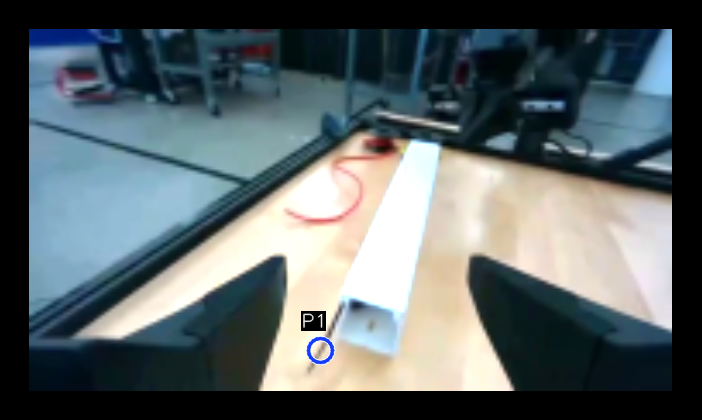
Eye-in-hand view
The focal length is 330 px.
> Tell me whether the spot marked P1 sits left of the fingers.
yes
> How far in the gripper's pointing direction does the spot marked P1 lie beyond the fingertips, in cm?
11.9 cm
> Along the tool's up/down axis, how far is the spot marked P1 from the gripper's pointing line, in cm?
down by 14.5 cm
